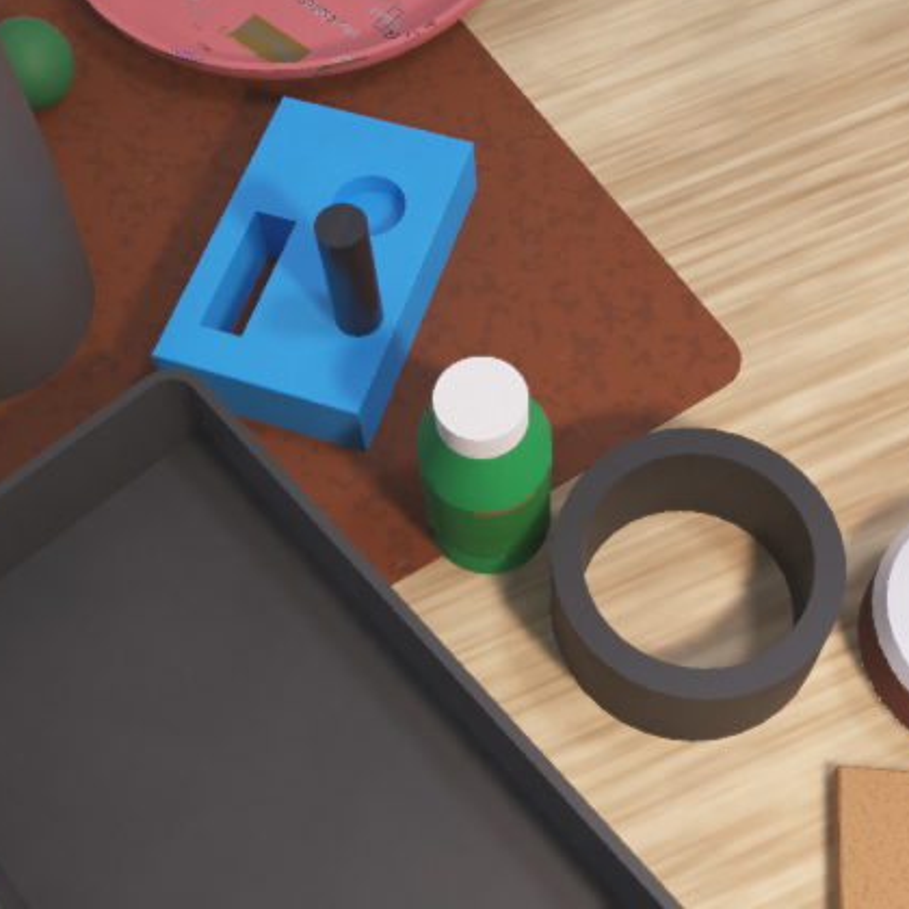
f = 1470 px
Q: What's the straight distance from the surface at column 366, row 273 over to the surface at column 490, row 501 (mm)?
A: 96 millimetres
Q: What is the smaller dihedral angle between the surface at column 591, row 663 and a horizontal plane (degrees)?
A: 89°
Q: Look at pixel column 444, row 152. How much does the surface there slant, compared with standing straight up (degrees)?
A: 90°
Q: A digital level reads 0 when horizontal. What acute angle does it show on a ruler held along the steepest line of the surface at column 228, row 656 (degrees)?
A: 0°
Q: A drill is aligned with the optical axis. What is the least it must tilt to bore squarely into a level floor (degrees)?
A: 27°
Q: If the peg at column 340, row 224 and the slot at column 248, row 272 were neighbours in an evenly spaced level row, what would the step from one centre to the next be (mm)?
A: 48 millimetres
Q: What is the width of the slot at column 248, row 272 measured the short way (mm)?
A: 18 millimetres
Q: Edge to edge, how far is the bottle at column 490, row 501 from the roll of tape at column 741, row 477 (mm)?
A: 8 millimetres
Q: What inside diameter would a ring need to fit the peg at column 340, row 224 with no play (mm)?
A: 19 millimetres
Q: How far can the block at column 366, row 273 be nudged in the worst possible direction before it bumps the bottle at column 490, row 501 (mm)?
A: 32 millimetres
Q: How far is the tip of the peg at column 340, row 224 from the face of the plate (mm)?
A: 59 millimetres
